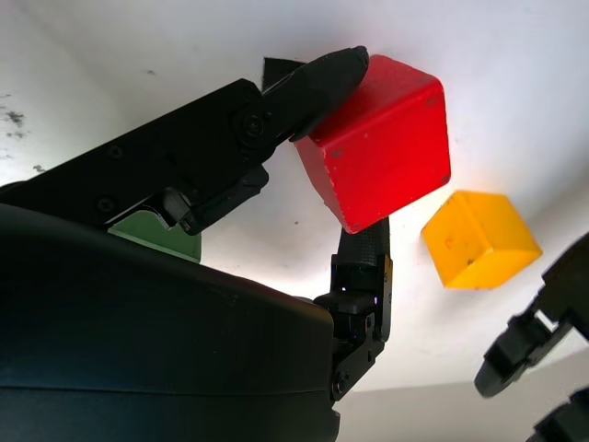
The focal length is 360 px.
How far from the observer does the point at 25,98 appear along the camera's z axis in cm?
15.0

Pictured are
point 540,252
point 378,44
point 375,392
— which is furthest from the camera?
point 375,392

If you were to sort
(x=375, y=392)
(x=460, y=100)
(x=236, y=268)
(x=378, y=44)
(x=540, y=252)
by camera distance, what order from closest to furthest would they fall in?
(x=378, y=44) → (x=460, y=100) → (x=540, y=252) → (x=236, y=268) → (x=375, y=392)

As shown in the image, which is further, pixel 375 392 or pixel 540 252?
pixel 375 392

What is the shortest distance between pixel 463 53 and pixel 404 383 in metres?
0.698

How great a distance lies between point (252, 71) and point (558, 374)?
3.594ft

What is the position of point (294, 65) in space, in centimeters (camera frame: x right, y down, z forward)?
(-0.4, -6.8, 15.7)

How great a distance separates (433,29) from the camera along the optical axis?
0.502 feet

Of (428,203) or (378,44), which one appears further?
(428,203)

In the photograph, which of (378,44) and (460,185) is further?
(460,185)

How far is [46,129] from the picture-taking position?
0.534 feet

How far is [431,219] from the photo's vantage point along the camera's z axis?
26.4 cm

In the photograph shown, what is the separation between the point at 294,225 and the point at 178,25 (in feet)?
0.464

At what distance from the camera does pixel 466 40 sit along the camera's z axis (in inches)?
6.28

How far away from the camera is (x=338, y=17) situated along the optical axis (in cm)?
14.3

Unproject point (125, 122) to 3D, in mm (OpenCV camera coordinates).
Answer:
(-82, -46, 166)

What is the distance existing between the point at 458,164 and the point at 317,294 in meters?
0.176

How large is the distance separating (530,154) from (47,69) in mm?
260

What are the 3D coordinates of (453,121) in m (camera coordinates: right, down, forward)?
(0.082, -0.055, 0.195)

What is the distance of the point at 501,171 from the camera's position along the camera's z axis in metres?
0.235

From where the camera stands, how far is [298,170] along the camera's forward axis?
8.18 inches

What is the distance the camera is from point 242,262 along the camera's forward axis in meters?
0.277

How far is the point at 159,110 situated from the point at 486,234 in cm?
19.5
